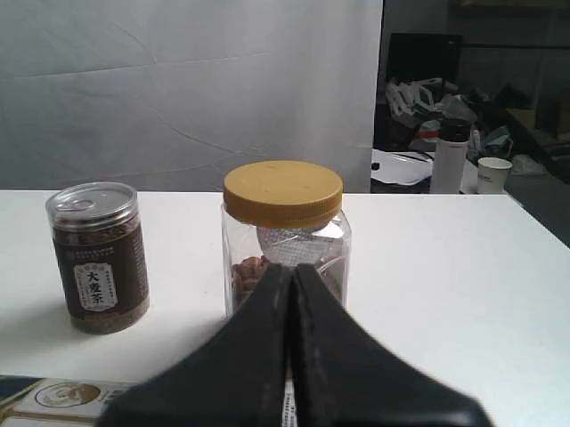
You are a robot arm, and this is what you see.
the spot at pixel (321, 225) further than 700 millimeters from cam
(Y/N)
N.
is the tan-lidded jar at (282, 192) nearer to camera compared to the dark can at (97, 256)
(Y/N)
Y.
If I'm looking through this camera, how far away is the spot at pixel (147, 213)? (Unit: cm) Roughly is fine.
64 centimeters.
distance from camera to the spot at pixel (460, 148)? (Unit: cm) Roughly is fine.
102 centimeters.
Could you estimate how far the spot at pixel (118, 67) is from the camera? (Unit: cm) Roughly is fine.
95 centimeters.
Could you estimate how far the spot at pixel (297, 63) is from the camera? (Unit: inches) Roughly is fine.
37 inches.
